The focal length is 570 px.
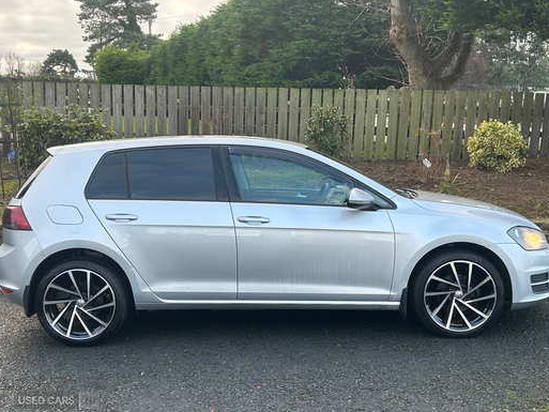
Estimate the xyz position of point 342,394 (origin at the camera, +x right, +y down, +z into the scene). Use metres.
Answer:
(0.45, 1.23, 3.70)

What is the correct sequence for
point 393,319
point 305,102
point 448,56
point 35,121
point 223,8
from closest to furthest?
point 393,319 < point 35,121 < point 305,102 < point 448,56 < point 223,8

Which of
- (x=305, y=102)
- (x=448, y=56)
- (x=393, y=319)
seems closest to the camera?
(x=393, y=319)

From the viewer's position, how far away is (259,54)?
19.4 m

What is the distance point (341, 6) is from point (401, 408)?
57.3 feet

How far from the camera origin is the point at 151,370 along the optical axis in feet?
13.4

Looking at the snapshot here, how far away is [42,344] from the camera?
462 cm

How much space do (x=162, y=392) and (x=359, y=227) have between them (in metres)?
1.89

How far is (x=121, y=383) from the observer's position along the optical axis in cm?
386

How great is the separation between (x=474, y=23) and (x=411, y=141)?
2.63 meters

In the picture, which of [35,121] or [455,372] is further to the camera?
[35,121]

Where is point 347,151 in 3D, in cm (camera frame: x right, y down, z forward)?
(151, -113, 1189)

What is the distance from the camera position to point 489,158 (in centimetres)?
1066

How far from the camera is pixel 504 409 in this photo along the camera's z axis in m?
3.48

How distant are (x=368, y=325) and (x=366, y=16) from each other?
1571cm

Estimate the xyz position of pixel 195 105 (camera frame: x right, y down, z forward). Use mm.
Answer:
(-1624, -2061, 11772)

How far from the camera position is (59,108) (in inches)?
455

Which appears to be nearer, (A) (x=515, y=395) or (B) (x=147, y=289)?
(A) (x=515, y=395)

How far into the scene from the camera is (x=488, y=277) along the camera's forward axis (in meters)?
4.56

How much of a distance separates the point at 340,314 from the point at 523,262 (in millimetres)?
1679

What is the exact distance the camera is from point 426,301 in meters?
4.58

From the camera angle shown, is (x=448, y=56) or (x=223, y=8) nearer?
(x=448, y=56)

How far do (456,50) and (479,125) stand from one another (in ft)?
13.6
